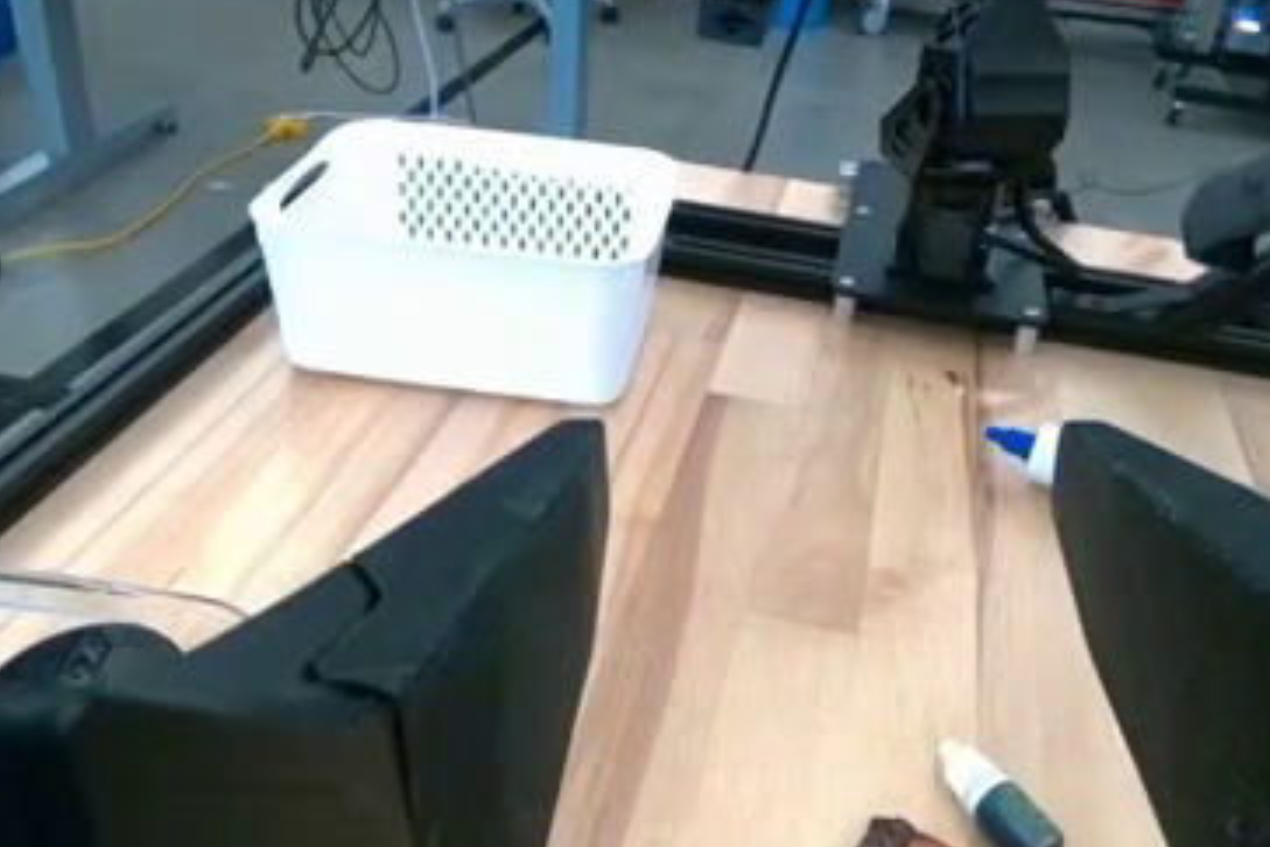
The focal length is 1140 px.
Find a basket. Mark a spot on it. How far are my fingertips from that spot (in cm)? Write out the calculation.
Where the fingertips would meet: pixel (842, 481), depth ~ 11.0 cm
Basket: pixel (428, 204), depth ~ 66.8 cm
Forward = object depth - fingertip depth = 66.8 - 11.0 = 55.8 cm
Right of the fingertips ~ -19.2 cm
Down from the fingertips ~ -6.5 cm
Total distance = sqrt(forward**2 + right**2 + down**2) = sqrt(55.8**2 + (-19.2)**2 + (-6.5)**2) = 59.4 cm
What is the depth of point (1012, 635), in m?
0.453
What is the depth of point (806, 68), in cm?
381.9
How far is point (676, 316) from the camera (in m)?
0.654
